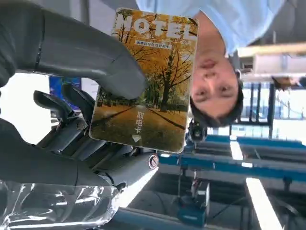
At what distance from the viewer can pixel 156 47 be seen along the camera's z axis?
4.99 inches

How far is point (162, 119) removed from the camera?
0.121 m

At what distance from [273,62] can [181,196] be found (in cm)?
185.6

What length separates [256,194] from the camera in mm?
2772

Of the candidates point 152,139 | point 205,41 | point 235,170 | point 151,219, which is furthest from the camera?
point 235,170

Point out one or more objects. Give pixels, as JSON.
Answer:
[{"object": "card", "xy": [147, 79]}]

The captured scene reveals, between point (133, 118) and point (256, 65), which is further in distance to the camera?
point (256, 65)

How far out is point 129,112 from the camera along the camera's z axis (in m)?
0.121

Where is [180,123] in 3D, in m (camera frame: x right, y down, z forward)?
(0.016, 0.005, 0.122)

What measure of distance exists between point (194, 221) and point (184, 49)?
2027 mm

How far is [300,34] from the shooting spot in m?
2.166

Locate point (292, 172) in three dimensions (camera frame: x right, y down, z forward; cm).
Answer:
(226.1, 93.8, 345.0)

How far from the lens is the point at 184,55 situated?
127mm

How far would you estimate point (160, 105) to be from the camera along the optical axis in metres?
0.122

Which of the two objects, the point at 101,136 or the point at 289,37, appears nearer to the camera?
the point at 101,136

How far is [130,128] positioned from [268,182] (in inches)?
163.90

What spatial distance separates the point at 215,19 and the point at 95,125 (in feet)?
2.089

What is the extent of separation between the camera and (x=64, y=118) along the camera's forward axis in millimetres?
155
